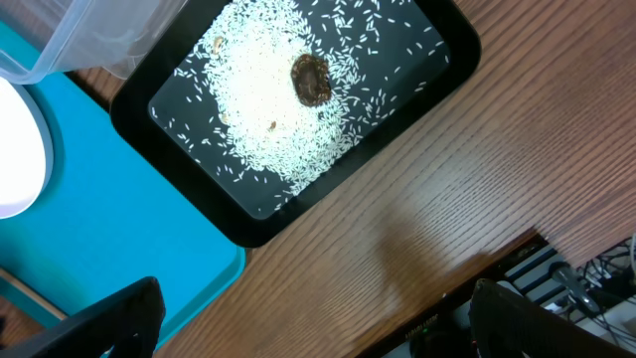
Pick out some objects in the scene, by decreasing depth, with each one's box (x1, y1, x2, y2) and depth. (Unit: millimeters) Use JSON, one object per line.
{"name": "wooden stick", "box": [0, 268, 68, 320], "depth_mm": 412}
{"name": "blue tray", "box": [0, 22, 245, 347], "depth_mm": 370}
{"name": "black tray", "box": [110, 0, 481, 247], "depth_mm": 346}
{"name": "white bowl", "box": [0, 78, 54, 219], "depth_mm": 340}
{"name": "white rice", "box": [195, 0, 359, 195], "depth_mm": 287}
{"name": "clear plastic container", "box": [0, 0, 187, 84], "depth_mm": 256}

